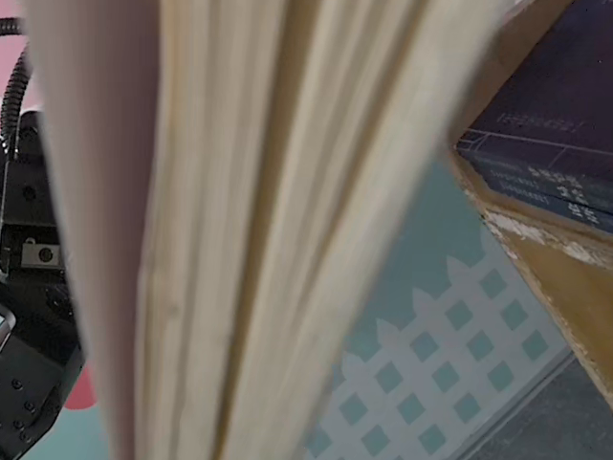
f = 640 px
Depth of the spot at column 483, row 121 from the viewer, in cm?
29.0 cm
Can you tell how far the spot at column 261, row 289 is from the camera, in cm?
6.2 cm
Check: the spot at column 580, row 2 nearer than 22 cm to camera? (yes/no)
No
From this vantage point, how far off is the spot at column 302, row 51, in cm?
5.6 cm
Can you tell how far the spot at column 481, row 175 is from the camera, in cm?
29.9 cm
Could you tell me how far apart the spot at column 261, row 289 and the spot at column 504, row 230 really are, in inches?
10.5 in
